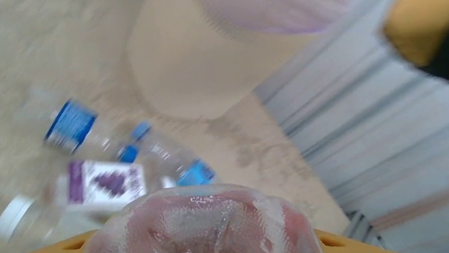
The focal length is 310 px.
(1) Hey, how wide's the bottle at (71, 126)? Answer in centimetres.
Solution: 6 centimetres
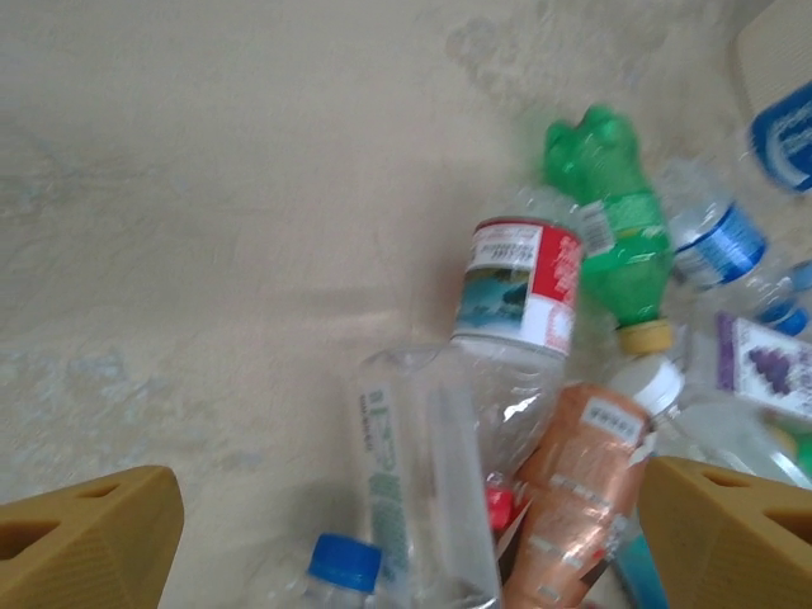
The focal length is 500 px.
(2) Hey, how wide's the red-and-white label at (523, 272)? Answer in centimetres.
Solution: 6 centimetres
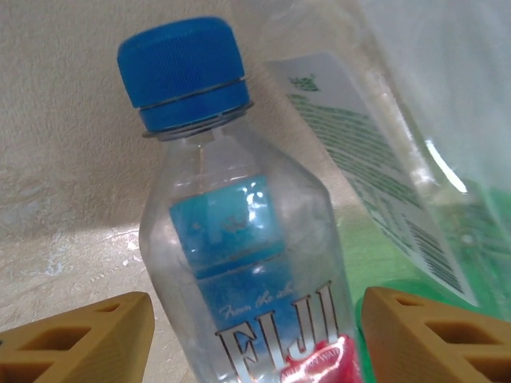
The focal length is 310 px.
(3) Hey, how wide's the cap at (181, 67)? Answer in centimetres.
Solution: 3 centimetres
